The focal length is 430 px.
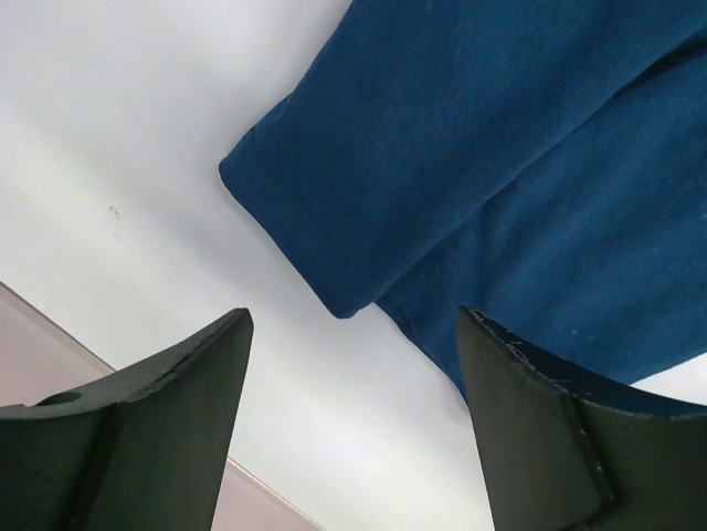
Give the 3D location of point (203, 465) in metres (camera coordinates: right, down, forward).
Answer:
(-0.037, 0.048, 0.104)

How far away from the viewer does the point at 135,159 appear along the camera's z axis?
0.206 m

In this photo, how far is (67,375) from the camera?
0.294 metres

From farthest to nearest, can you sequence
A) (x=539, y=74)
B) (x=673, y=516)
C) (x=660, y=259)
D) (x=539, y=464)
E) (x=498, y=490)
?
(x=660, y=259) → (x=539, y=74) → (x=498, y=490) → (x=539, y=464) → (x=673, y=516)

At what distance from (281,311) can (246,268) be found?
29 millimetres

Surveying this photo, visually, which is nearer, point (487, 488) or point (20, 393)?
point (487, 488)

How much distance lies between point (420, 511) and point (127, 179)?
26.3 centimetres

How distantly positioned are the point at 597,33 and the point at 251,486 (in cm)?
32.2

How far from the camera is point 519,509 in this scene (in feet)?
0.310

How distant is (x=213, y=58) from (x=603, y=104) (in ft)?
0.495

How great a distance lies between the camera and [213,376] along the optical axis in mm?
112

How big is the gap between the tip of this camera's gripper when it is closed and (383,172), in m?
0.065

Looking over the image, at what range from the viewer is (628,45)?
137 millimetres

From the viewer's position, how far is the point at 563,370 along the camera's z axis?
9.1 cm

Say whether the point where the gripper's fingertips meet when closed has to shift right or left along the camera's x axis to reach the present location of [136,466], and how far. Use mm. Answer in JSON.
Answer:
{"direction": "left", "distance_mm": 36}

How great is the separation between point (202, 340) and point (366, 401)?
0.498ft

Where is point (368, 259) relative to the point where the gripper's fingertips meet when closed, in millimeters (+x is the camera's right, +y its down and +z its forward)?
(7, -22, 43)

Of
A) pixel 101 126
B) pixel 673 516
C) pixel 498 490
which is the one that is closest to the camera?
pixel 673 516

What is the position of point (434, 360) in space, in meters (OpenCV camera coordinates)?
(0.039, 0.046, 0.216)

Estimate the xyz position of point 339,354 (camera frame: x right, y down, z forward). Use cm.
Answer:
(-1.0, 4.6, 23.4)

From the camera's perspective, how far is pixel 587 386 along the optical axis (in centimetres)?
8.1

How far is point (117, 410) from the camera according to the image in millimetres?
68

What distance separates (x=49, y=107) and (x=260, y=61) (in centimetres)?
11.2

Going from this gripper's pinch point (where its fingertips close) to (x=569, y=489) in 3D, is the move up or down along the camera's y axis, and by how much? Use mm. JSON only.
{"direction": "down", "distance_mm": 20}

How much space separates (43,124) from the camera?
0.682 ft

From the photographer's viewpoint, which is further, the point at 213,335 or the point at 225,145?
the point at 225,145

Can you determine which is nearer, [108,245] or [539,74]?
[539,74]
